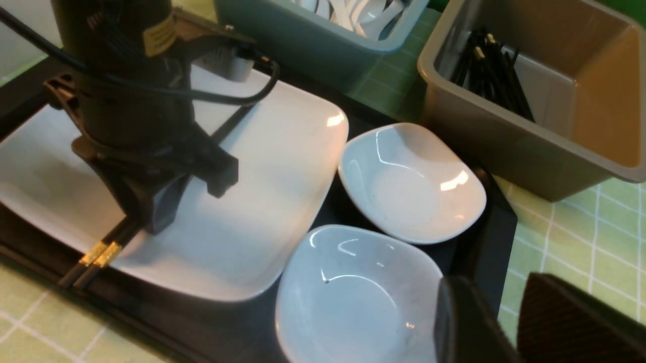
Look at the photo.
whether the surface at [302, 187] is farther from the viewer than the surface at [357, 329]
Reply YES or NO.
YES.
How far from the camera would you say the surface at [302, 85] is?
17.7 inches.
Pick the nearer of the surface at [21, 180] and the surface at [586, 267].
The surface at [21, 180].
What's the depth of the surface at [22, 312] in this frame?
12.5 inches.
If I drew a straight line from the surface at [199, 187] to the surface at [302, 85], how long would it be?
5.7 inches.
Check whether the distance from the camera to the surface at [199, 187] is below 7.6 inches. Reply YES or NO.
NO.
